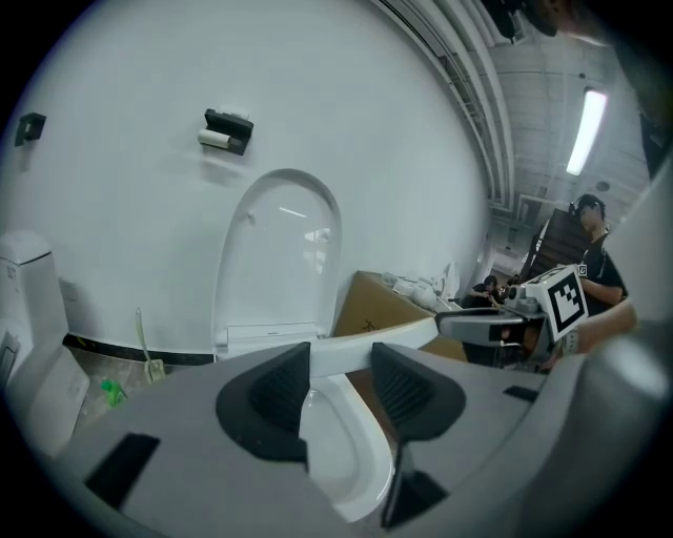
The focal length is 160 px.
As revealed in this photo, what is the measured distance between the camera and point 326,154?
2.027ft

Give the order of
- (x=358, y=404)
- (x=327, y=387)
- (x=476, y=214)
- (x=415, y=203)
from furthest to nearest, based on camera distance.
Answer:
(x=476, y=214) > (x=415, y=203) > (x=327, y=387) > (x=358, y=404)

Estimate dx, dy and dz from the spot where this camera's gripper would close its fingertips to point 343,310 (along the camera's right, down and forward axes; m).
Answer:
(0.021, 0.220, 0.887)

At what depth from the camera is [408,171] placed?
0.93 meters

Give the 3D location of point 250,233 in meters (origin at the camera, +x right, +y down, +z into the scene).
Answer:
(-0.237, -0.093, 0.392)

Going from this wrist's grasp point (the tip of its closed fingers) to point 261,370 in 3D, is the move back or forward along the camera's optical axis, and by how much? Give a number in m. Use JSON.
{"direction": "back", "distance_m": 0.051}

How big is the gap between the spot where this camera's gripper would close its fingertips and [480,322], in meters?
0.15

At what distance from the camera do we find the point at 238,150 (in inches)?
17.05

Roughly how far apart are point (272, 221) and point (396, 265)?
1012 mm

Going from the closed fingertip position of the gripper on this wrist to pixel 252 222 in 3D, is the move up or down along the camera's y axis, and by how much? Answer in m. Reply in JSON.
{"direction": "up", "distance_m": 0.177}

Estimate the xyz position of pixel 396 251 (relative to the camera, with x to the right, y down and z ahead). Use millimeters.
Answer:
(432, -122, 1136)

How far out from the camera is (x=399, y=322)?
0.68 metres

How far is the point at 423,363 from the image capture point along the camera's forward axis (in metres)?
0.06

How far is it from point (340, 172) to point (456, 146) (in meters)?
1.57

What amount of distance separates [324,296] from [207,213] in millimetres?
529

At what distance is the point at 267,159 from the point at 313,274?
477 mm

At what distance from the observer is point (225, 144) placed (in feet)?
1.15

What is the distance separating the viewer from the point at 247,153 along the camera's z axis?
46.0 centimetres

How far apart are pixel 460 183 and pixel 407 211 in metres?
1.13

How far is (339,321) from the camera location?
1011 mm

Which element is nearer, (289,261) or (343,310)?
(289,261)

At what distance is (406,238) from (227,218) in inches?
44.45

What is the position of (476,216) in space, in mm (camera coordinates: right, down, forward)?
(2395, -888, 2176)

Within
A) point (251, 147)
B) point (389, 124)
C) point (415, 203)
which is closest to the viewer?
point (251, 147)

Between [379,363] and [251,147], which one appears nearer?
[379,363]

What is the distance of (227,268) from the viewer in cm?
36.6

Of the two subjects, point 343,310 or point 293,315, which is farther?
point 343,310
